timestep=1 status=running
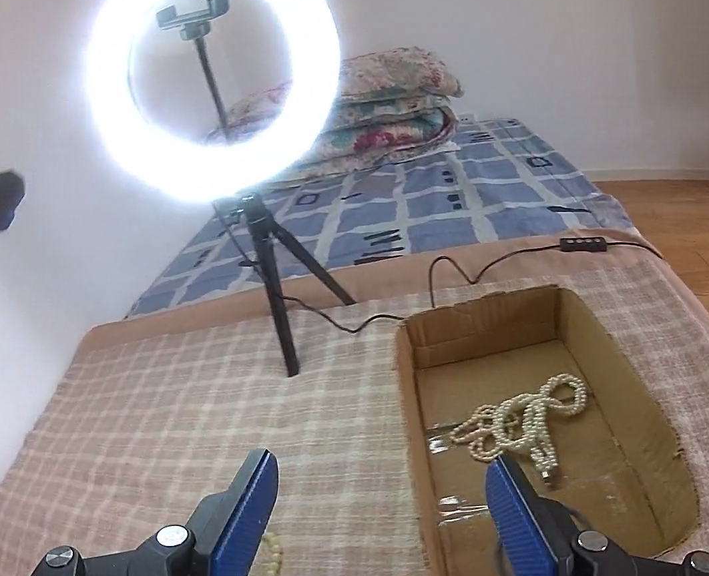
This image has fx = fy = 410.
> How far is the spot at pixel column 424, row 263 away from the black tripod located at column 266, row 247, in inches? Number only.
9.1
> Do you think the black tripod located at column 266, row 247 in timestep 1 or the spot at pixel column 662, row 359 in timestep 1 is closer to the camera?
spot at pixel column 662, row 359 in timestep 1
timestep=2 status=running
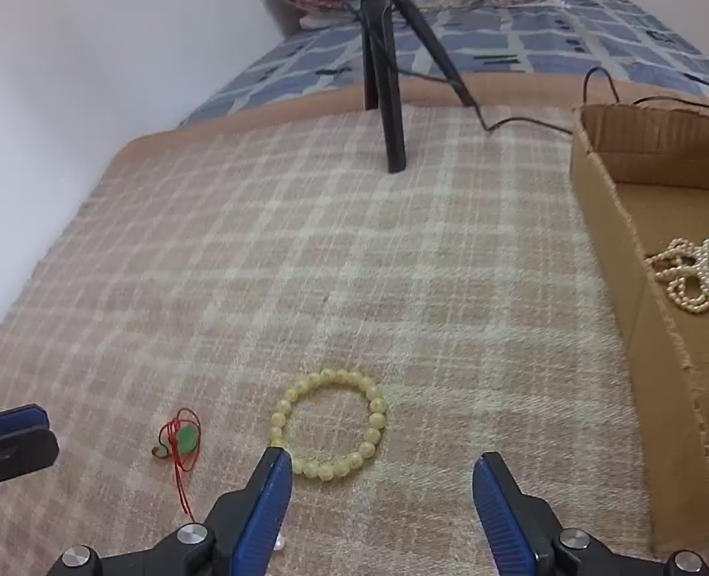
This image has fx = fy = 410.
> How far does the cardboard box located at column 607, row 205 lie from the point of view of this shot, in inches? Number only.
6.7
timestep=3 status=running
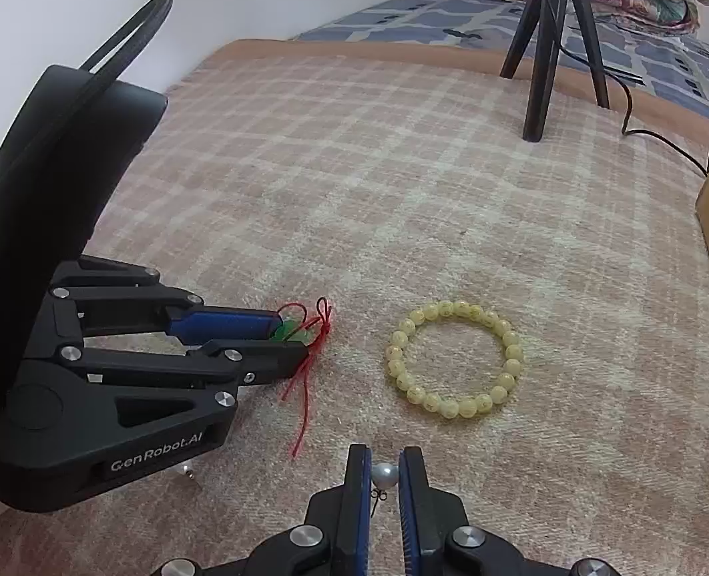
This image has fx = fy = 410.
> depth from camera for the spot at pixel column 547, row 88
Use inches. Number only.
11.2
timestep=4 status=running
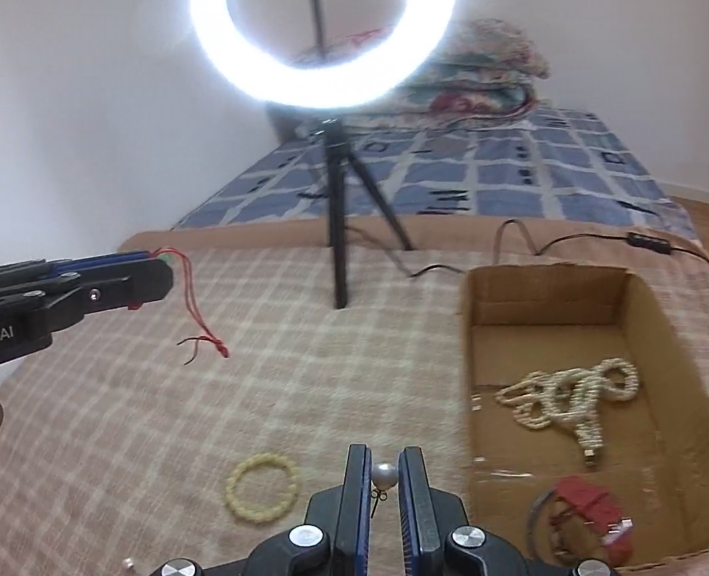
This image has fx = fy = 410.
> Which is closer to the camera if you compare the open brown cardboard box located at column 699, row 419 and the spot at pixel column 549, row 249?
open brown cardboard box located at column 699, row 419
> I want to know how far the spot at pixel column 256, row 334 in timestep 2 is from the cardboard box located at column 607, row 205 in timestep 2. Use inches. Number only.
8.2
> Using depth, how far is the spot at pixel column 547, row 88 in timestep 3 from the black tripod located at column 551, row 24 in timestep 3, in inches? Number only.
2.3
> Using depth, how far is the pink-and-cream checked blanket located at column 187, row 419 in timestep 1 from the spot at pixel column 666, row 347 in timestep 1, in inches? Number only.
20.7
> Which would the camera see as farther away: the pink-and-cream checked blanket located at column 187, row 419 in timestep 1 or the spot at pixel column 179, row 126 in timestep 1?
spot at pixel column 179, row 126 in timestep 1
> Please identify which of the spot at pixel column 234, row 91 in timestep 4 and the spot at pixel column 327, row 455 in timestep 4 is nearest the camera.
spot at pixel column 327, row 455 in timestep 4
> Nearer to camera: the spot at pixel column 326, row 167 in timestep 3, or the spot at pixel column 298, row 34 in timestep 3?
spot at pixel column 326, row 167 in timestep 3
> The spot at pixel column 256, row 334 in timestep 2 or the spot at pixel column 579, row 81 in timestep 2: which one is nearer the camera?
spot at pixel column 256, row 334 in timestep 2
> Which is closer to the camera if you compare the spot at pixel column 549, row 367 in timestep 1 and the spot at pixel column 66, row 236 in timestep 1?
spot at pixel column 549, row 367 in timestep 1
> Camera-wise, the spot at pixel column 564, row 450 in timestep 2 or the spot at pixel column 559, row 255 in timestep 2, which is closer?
spot at pixel column 564, row 450 in timestep 2
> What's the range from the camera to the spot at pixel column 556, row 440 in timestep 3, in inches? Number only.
5.7
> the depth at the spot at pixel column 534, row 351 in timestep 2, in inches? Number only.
7.4
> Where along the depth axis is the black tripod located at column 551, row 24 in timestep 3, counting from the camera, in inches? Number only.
10.1
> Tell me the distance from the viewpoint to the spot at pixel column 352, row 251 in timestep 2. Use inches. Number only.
10.7
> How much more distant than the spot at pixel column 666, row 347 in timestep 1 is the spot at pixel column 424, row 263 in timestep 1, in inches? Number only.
10.0
